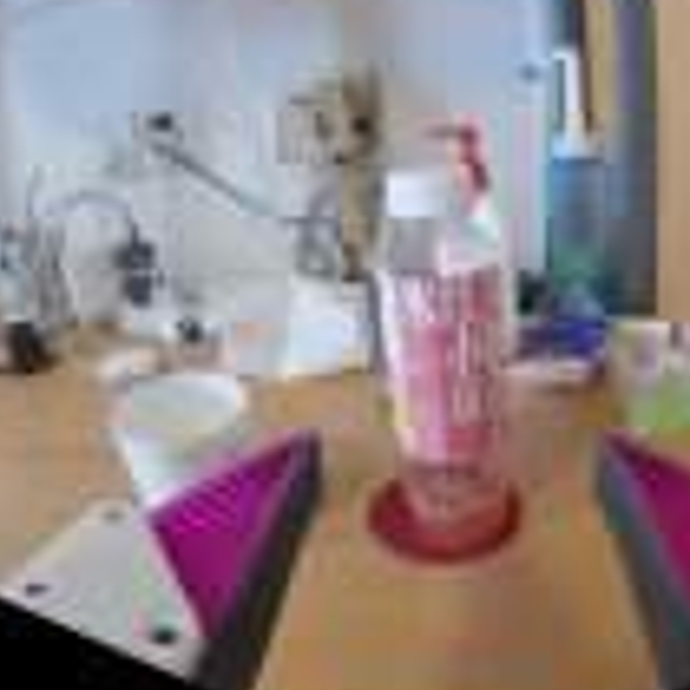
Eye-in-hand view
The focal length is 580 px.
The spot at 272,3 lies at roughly 22.4 in from the camera.
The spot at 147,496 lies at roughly 11.2 in from the camera.
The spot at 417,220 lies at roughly 9.2 in from the camera.
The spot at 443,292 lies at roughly 9.2 in from the camera.
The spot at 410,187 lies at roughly 9.1 in from the camera.
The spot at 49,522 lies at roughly 13.2 in from the camera.
